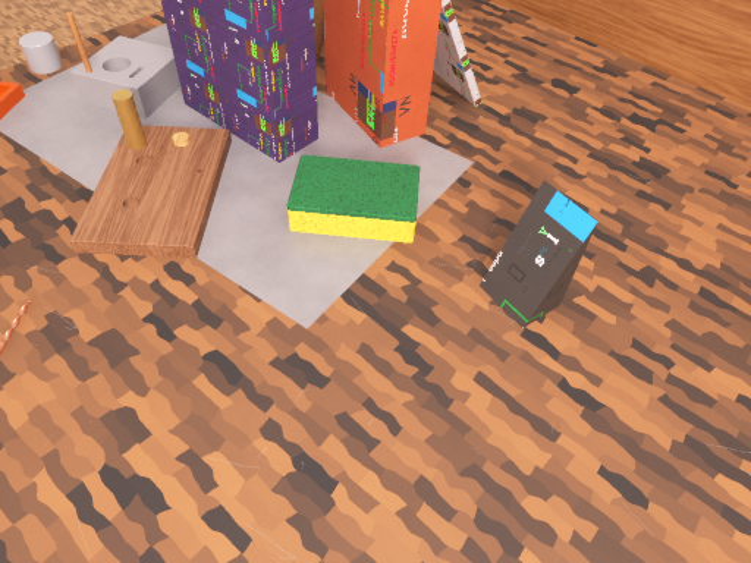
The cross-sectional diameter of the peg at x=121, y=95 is 2 cm.
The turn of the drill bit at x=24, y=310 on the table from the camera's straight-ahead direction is 3°.
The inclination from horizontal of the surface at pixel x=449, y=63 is 62°.
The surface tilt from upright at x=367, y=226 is 1°.
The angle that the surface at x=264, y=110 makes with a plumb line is 0°.
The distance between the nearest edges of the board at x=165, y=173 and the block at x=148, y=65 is 3 cm.
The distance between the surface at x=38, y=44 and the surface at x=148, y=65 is 14 cm.
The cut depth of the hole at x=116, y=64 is 1 cm.
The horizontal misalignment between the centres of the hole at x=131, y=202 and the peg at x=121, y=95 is 9 cm.
